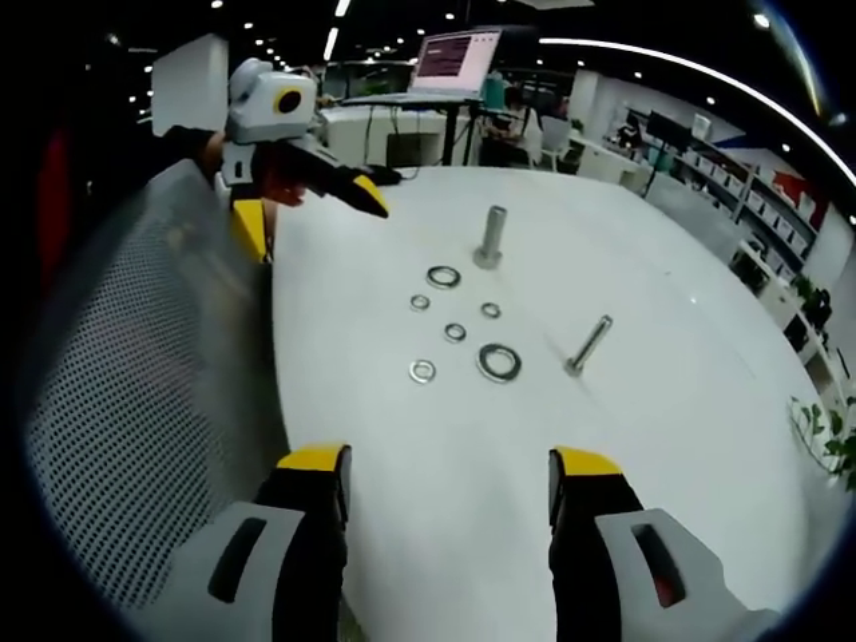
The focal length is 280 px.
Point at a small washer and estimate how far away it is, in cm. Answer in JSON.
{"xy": [444, 277], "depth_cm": 28.2}
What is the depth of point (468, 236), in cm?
35.0
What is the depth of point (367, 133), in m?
1.589
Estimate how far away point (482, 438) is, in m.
0.171
